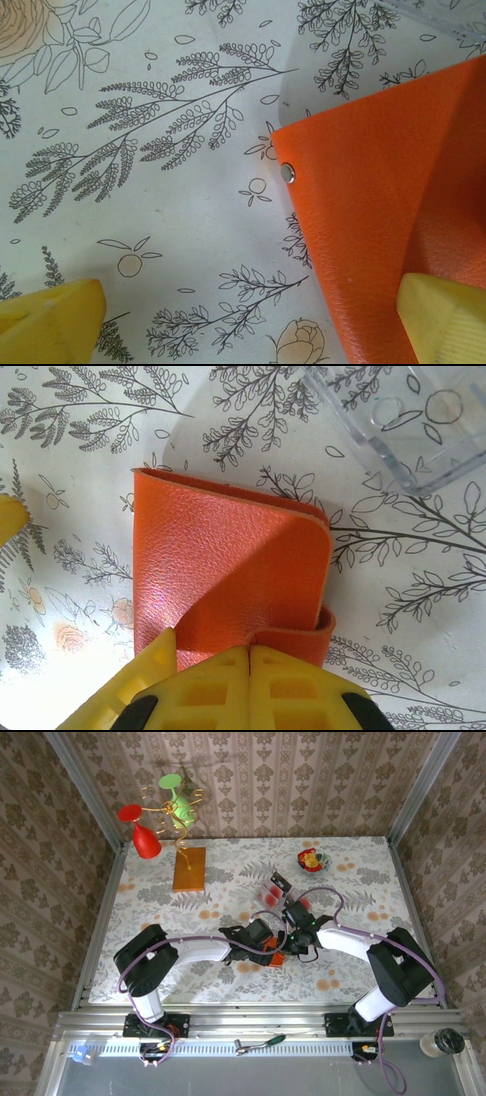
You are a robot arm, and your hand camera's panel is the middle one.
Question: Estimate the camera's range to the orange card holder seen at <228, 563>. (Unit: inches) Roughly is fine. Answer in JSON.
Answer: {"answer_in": 4}

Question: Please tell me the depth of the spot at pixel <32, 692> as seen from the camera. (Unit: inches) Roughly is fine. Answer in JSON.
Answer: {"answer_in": 8}

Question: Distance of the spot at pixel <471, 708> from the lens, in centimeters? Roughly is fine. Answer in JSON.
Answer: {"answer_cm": 9}

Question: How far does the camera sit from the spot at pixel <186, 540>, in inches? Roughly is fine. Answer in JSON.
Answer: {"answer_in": 4}

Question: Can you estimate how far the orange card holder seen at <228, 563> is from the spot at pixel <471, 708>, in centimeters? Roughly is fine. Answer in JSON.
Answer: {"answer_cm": 9}

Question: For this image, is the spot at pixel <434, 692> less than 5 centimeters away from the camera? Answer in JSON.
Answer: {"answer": false}

